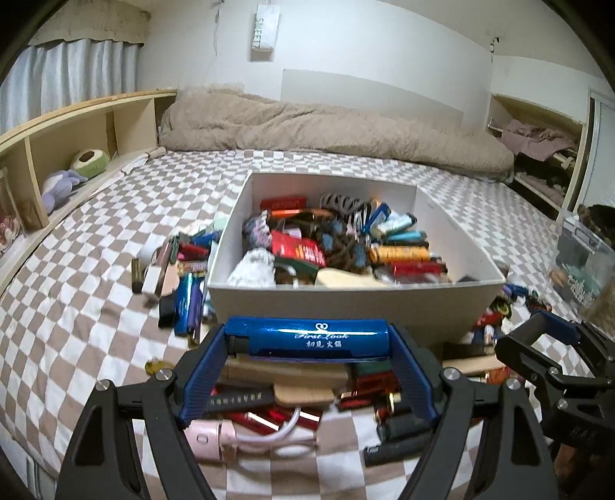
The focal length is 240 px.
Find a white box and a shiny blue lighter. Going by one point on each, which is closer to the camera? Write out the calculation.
White box: pixel (436, 313), depth: about 20.9 cm
Shiny blue lighter: pixel (342, 340), depth: about 10.1 cm
Depths: 10.1 < 20.9
Closer: shiny blue lighter
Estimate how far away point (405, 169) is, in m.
0.873
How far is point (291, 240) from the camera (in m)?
0.286
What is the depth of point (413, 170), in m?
0.879
